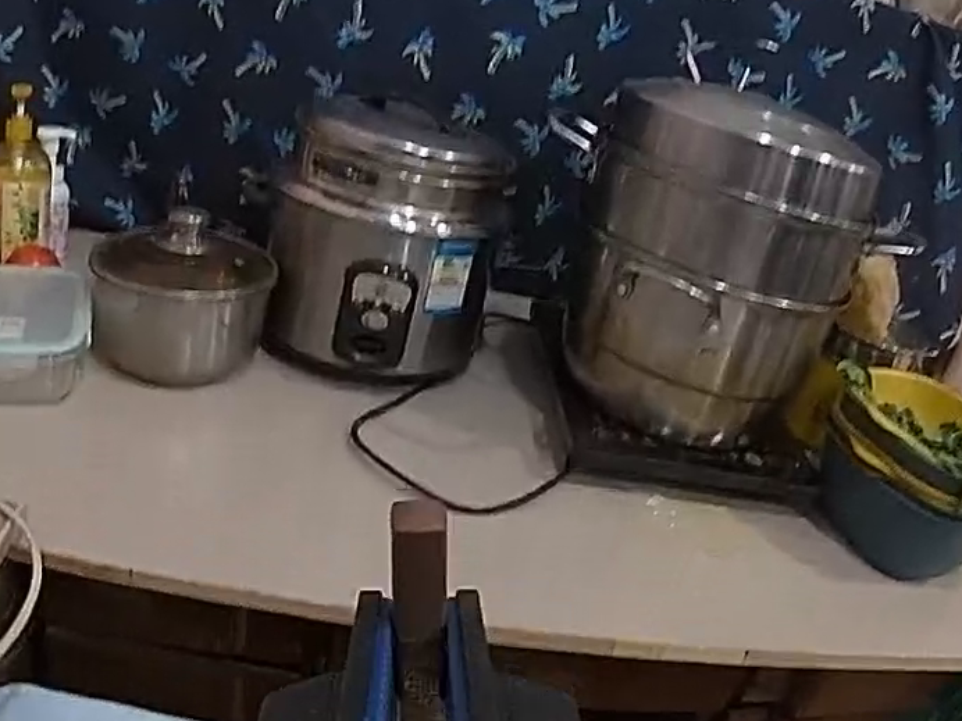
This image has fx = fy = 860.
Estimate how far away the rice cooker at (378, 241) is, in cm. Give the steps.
Actual span ≈ 22.4 cm
Opposite edges: (271, 217), (489, 267)
Span in pixels = √((489 - 271)² + (267 - 217)²) = 224 px
Distance from the camera = focal length · actual span / span in pixels = 860 · 22.4 / 224 = 86.0 cm
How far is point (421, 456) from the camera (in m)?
0.787
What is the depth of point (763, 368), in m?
0.761
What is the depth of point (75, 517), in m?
0.608
